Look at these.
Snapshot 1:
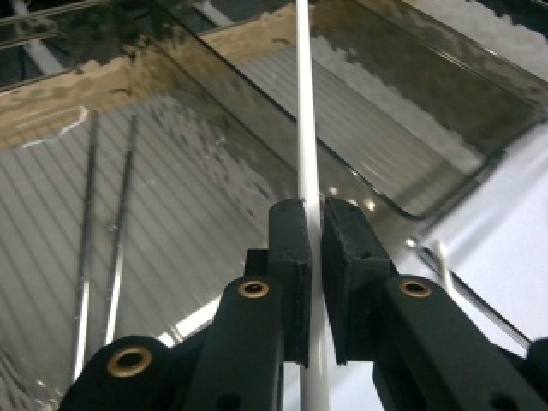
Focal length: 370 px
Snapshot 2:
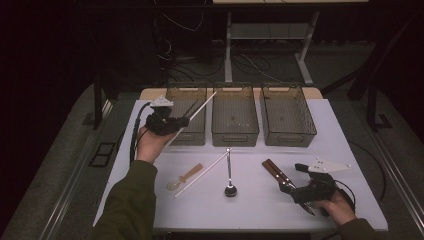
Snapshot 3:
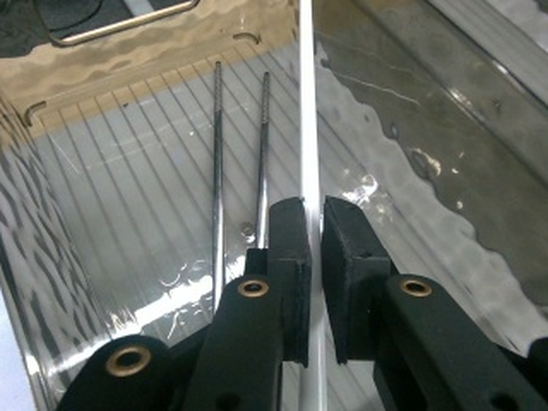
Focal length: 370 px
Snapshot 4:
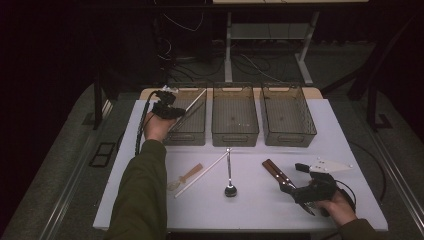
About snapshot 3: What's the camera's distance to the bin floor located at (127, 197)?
about 18.7 cm
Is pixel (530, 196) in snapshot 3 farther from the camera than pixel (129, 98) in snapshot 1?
no
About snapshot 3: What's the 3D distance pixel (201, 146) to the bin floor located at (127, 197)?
about 4.7 cm
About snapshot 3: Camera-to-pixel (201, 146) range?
about 20.4 cm
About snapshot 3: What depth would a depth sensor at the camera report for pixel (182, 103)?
about 21.6 cm
